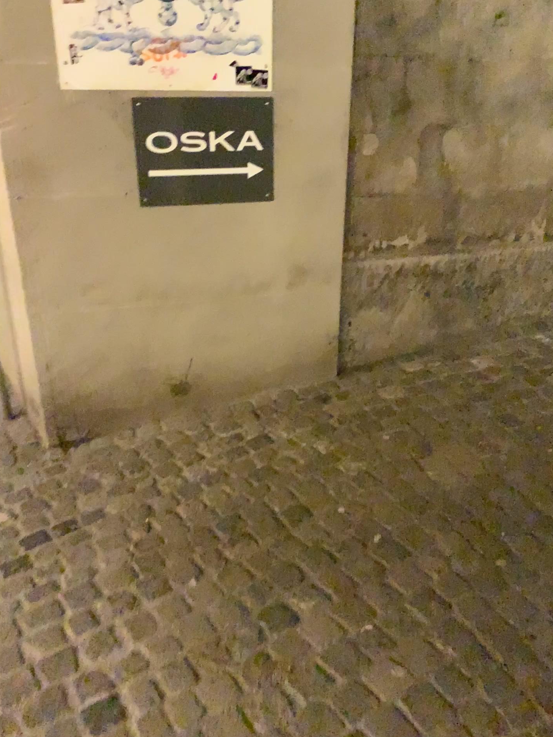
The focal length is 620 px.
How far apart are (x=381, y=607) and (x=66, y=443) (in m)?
1.63

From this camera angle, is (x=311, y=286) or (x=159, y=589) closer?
(x=159, y=589)

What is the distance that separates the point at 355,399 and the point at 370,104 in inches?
51.6

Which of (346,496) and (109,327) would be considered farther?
(109,327)

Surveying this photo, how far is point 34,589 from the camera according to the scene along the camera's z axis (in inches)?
73.9

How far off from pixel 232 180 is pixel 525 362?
5.55ft

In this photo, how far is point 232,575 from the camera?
1.89m

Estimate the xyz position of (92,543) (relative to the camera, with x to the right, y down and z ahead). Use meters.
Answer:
(-0.61, 0.58, 2.08)

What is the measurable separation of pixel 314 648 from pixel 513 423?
1.44m

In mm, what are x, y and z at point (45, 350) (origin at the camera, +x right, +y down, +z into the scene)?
(-950, -75, 2561)

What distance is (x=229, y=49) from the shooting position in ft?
7.72

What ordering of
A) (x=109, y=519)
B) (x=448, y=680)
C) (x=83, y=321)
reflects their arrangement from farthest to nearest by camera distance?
(x=83, y=321) → (x=109, y=519) → (x=448, y=680)

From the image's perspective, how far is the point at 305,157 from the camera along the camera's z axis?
2.61 metres

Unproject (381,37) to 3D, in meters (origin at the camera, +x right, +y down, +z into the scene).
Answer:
(0.44, -1.40, 2.61)

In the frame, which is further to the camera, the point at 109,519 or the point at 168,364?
the point at 168,364

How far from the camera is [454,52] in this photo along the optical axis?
274 centimetres

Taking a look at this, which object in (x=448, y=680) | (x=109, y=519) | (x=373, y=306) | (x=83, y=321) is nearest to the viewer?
(x=448, y=680)

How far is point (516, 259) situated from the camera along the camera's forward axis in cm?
323

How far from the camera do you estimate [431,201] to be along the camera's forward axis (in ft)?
9.76

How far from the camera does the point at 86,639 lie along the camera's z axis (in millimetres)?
1683

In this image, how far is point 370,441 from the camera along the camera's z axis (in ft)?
8.43

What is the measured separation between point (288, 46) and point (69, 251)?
1.17 metres

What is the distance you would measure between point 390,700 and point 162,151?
200 cm
